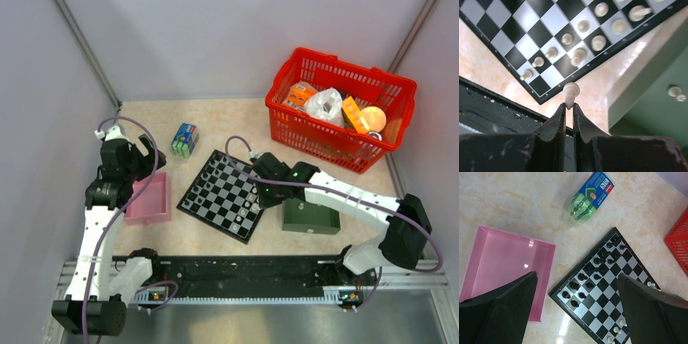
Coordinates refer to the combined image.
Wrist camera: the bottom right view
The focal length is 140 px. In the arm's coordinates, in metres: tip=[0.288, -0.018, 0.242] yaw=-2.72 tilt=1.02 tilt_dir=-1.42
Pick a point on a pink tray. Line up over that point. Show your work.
Pink tray: at (502, 269)
Going straight down, the gripper lands at: (546, 273)
Offset right in the picture ≈ -0.092 m
Offset up in the picture ≈ 0.012 m
Picture right, in the arm's axes = (cos(yaw), sin(yaw)) = (cos(-2.72), sin(-2.72)) = (-0.912, -0.409)
Picture up, in the arm's axes = (-sin(yaw), cos(yaw)) = (0.409, -0.912)
Move = offset right * picture right + offset up * picture up = -0.092 * (-0.912, -0.409) + 0.012 * (0.409, -0.912) = (0.089, 0.027) m
Target = tip + move = (0.288, -0.018) + (0.089, 0.027) = (0.377, 0.009) m
Length of the move = sqrt(0.089^2 + 0.027^2) = 0.093 m
Lined up before moving (within 0.02 m)? 0.093 >= 0.02, so no
